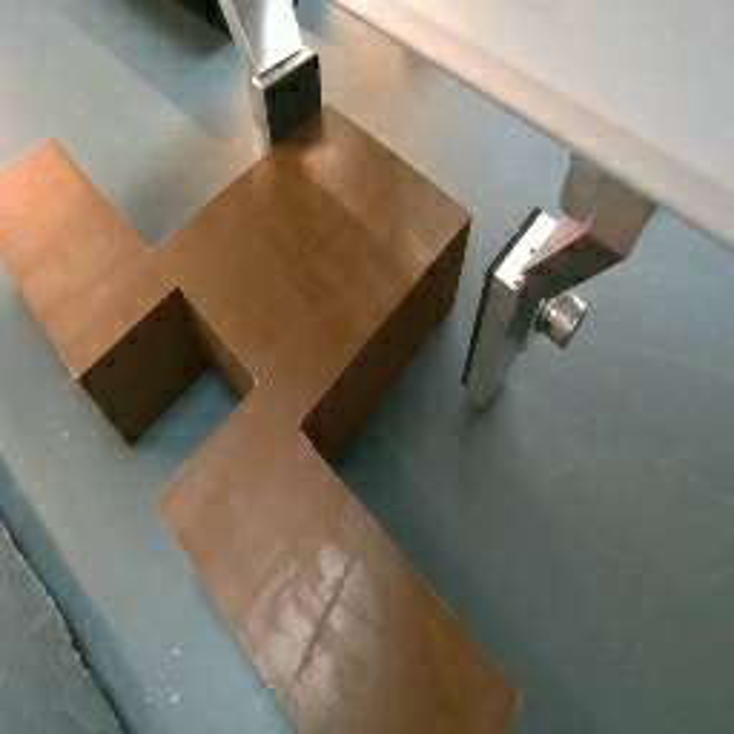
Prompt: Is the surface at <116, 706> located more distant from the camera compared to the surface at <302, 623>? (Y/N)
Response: Y.

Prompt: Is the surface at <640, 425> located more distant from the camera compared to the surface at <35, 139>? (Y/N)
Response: N.

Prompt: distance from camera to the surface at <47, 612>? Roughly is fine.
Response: 4 in.

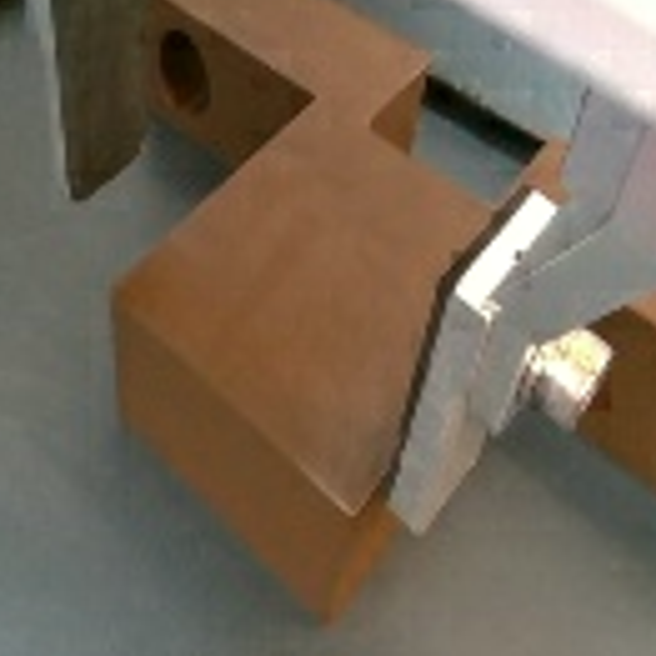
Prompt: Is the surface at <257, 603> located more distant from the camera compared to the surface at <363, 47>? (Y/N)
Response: N.

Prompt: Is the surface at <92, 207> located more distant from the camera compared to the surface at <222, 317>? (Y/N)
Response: Y.

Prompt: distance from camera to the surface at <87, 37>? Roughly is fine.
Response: 6 in.

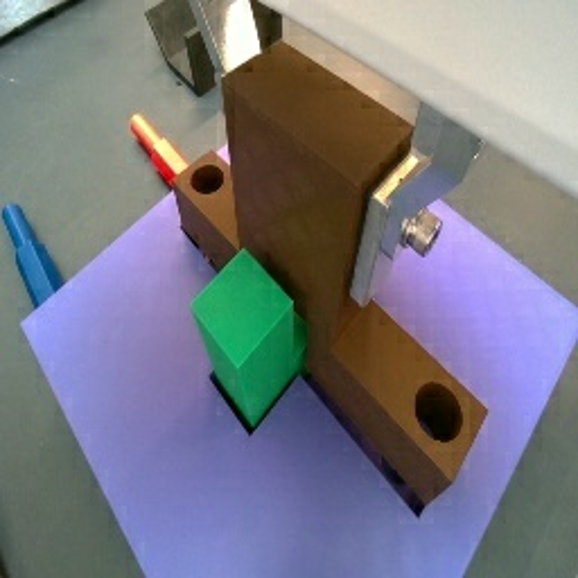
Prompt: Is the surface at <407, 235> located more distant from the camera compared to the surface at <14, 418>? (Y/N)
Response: N.

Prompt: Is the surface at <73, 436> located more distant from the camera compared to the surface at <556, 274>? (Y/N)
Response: N.

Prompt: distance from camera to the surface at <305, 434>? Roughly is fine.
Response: 7 in.

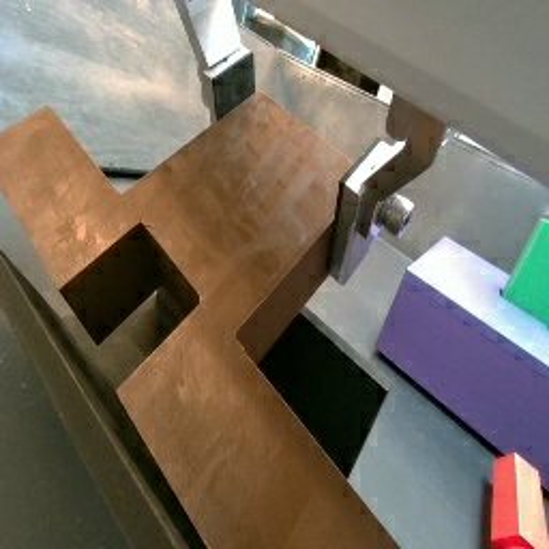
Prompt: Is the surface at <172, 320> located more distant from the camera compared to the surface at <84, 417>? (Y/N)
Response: Y.

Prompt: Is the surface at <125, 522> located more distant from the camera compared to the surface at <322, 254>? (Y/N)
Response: N.

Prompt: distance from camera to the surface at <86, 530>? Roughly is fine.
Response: 4 in.

